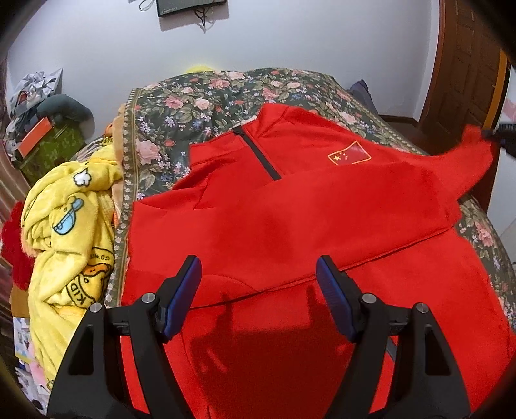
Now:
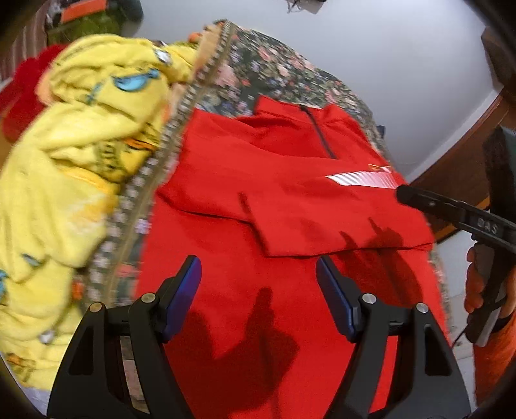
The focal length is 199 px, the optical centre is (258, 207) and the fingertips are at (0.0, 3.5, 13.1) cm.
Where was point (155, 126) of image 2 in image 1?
[103, 244]
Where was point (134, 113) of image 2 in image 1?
[78, 249]
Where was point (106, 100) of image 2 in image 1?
[58, 247]
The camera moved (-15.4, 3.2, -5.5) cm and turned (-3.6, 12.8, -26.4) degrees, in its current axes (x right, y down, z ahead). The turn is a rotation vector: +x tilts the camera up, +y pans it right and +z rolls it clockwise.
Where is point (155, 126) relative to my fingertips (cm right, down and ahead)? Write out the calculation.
Match in image 1: (103, 244)
Lens distortion: too large to triangulate
Depth ≈ 23.9 cm
Right of the camera ≈ -14.7 cm
Down from the camera ≈ -11.5 cm
From the fingertips = (right, down, depth) − fingertips = (-14.7, -11.5, 23.9) − (0.0, 3.5, 13.1) = (-14.7, -15.0, 10.8) cm
Between the fingers? no
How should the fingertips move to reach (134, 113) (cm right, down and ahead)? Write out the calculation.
Match in image 1: (78, 249)
Lens distortion: too large to triangulate
Depth ≈ 18.8 cm
Right of the camera ≈ -15.2 cm
Down from the camera ≈ -11.5 cm
From the fingertips = (right, down, depth) − fingertips = (-15.2, -11.5, 18.8) − (0.0, 3.5, 13.1) = (-15.2, -15.0, 5.7) cm
Between the fingers? no
